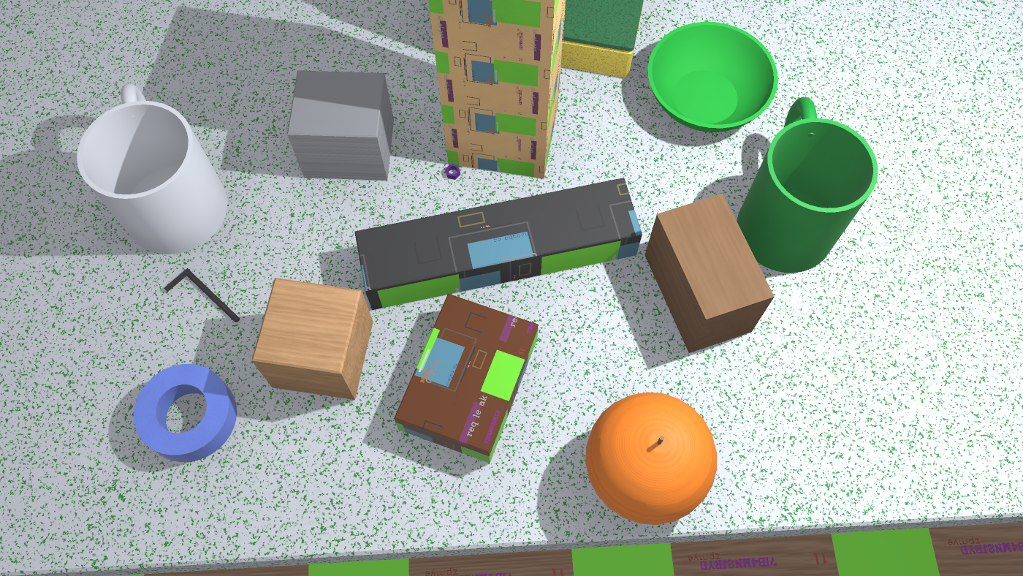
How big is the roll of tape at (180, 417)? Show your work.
True size ≈ 5.9 cm
Edges: (150, 447), (220, 378)
Apparent size = √((220 − 150)² + (447 − 378)²) = 98 px
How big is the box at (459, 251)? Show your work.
True size ≈ 18.8 cm
Edges: (361, 271), (636, 216)
Apparent size = √((636 − 361)² + (271 − 216)²) = 280 px
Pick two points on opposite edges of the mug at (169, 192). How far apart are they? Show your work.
True size ≈ 10.6 cm
Edges: (104, 113), (208, 239)
Apparent size = √((208 − 104)² + (239 − 113)²) = 163 px
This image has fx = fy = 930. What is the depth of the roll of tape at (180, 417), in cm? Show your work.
Distance = focal length × true size / apparent size = 930 × 5.9 / 98 = 56.0 cm
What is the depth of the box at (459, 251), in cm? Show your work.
Distance = focal length × true size / apparent size = 930 × 18.8 / 280 = 62.4 cm
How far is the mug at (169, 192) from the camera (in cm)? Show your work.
Distance = focal length × true size / apparent size = 930 × 10.6 / 163 = 60.5 cm
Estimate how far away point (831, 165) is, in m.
0.63
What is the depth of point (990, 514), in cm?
58.3
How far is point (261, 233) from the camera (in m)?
0.66
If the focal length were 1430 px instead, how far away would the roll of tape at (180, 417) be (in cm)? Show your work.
Distance = focal length × true size / apparent size = 1430 × 5.9 / 98 = 86.1 cm
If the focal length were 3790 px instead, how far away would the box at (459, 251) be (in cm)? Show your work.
Distance = focal length × true size / apparent size = 3790 × 18.8 / 280 = 254.5 cm
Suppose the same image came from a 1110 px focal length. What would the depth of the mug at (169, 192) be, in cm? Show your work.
Distance = focal length × true size / apparent size = 1110 × 10.6 / 163 = 72.2 cm
